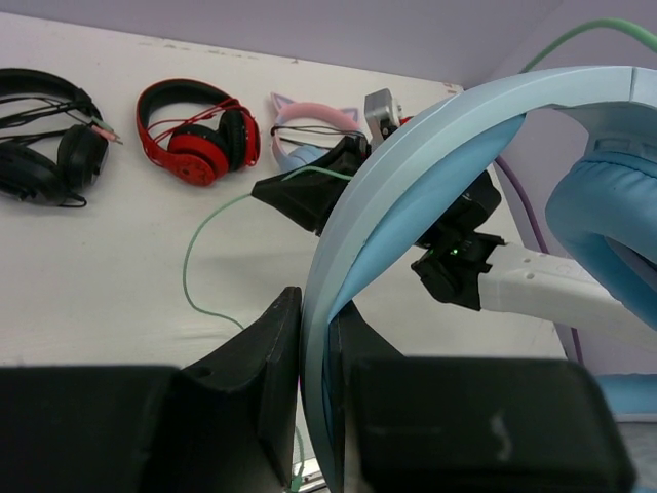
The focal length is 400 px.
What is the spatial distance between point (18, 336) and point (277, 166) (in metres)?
0.42

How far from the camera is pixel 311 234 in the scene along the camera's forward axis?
0.65 meters

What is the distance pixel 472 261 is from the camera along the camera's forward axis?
41.2 cm

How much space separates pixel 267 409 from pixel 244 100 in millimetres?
710

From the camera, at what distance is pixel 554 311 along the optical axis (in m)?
0.38

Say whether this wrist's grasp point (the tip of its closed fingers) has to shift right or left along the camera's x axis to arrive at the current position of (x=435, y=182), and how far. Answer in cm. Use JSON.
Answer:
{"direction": "right", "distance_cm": 3.5}

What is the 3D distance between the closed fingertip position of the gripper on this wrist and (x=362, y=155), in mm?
274

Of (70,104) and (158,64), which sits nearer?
(70,104)

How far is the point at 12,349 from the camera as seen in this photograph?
44.3 cm

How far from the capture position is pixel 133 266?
52.7 centimetres

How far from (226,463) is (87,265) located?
53.8cm

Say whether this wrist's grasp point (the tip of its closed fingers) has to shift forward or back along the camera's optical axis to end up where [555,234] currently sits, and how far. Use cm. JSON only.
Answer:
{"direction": "forward", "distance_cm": 2.5}

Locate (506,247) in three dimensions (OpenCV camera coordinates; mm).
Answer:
(181, -5, 413)

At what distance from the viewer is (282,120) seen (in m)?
0.69

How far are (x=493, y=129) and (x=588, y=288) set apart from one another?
0.31 metres

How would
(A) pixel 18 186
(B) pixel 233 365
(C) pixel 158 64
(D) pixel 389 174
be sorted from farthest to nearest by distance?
(C) pixel 158 64, (A) pixel 18 186, (D) pixel 389 174, (B) pixel 233 365

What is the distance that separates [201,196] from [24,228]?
8.77 inches

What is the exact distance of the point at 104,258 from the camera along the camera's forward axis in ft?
1.69

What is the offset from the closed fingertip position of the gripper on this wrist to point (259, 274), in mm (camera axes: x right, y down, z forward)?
(-100, 18, 443)

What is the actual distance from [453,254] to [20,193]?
50.0 cm

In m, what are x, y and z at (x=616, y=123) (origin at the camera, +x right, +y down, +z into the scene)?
(0.091, -0.041, 0.127)

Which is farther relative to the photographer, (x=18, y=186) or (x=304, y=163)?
(x=304, y=163)

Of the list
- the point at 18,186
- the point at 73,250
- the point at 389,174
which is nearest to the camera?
the point at 389,174

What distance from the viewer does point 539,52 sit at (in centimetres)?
84.8

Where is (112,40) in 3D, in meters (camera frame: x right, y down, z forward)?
(-0.351, -0.339, 0.636)

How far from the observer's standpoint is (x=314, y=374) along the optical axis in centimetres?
11.6

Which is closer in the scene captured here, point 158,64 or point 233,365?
point 233,365
